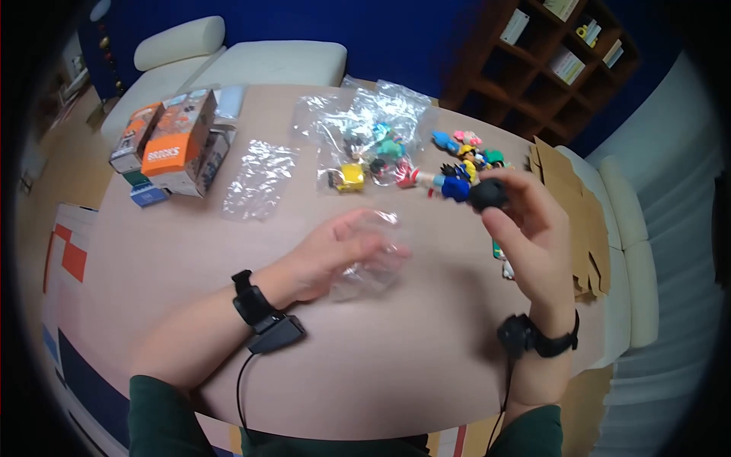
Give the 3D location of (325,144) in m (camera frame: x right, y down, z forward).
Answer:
(-0.077, -0.143, 0.365)

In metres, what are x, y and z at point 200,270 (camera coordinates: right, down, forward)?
(-0.219, 0.050, 0.236)

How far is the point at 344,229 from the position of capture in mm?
254

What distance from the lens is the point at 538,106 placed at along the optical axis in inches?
47.56

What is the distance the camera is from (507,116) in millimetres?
1389

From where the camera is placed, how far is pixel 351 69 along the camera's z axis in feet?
5.77

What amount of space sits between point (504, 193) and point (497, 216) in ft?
0.07

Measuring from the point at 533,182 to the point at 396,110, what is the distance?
264mm

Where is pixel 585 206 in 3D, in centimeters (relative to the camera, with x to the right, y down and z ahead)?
(53.2, -6.2, 39.8)

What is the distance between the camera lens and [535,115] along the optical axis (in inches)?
50.74

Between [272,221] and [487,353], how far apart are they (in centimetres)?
36.8

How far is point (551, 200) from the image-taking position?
146 mm

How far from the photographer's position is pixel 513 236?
0.16 metres

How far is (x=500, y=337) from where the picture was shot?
8.11 inches

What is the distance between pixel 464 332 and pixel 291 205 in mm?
307

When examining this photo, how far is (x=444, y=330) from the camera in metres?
0.28
